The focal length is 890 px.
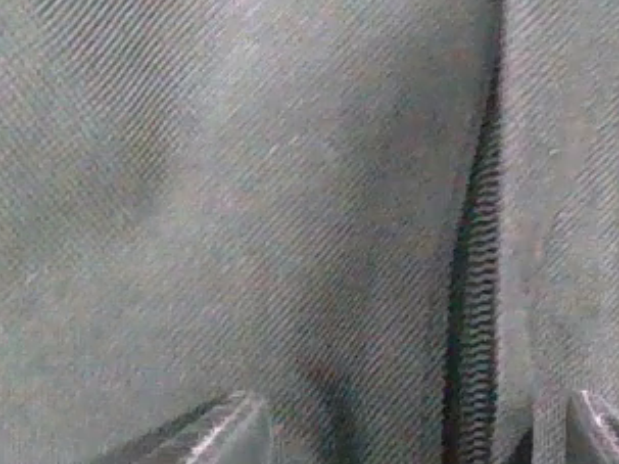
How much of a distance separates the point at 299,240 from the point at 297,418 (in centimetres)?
3.2

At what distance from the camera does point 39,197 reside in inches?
6.15

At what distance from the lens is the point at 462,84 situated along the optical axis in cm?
16.0

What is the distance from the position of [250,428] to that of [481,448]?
4.6 centimetres

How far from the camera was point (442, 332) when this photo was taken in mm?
160

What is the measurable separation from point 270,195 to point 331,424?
0.141 ft

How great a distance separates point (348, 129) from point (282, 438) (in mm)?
57

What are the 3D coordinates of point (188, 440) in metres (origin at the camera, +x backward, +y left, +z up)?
(-0.119, 0.016, -0.028)

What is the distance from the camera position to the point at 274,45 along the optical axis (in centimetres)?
15.8

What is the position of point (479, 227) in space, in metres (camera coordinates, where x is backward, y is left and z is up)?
(-0.158, -0.031, 0.001)

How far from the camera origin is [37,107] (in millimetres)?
155

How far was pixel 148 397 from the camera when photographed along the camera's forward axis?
0.159 metres

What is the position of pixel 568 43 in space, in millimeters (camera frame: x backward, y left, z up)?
(-161, -48, 35)

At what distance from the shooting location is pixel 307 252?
16.0 cm

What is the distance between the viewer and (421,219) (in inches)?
6.34

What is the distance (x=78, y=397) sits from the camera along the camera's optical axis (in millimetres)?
157

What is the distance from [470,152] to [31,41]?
2.97 inches
